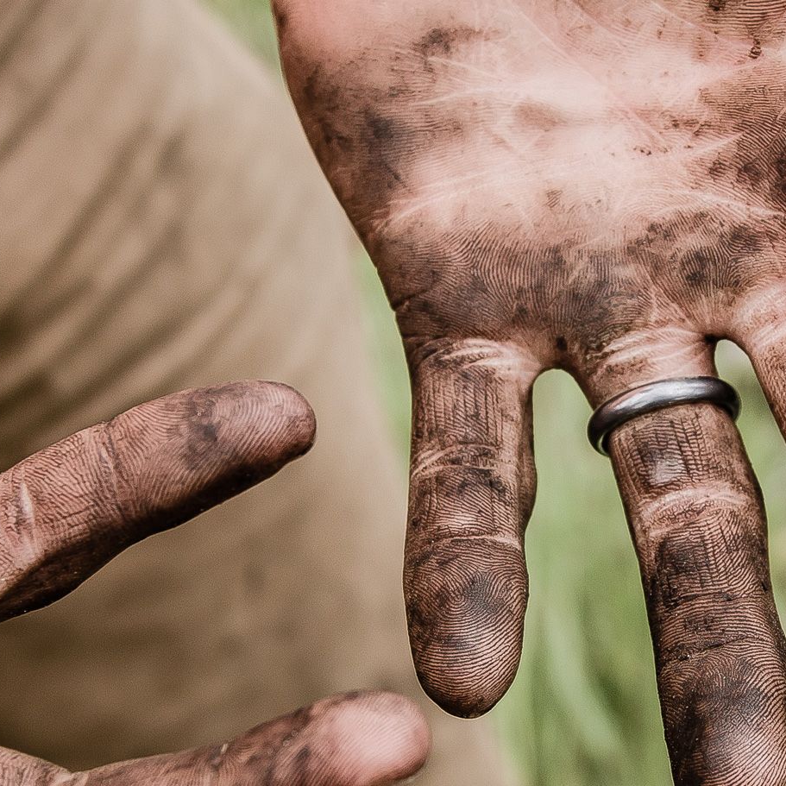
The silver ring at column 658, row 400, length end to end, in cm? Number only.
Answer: 2.1
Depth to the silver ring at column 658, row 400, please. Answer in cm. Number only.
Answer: 24.8
